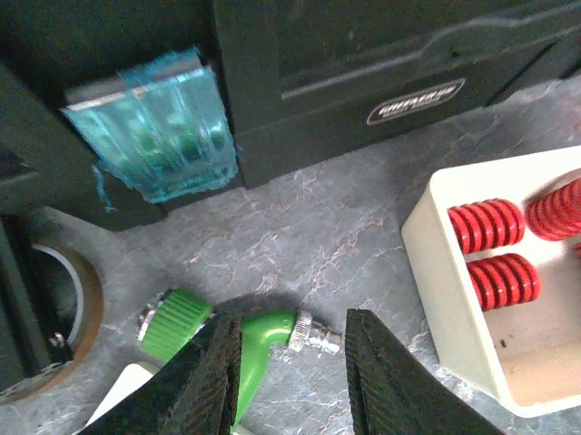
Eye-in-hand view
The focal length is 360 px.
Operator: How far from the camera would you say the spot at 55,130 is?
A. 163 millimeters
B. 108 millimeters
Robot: B
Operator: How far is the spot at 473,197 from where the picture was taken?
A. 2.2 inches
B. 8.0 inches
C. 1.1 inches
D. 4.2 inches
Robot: B
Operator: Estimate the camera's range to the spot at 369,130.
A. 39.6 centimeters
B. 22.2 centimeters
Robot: B
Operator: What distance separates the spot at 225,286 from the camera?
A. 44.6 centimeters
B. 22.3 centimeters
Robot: B
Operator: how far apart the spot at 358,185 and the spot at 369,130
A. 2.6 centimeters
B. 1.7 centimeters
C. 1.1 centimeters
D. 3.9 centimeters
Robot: D
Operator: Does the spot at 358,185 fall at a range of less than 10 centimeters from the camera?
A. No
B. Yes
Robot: A
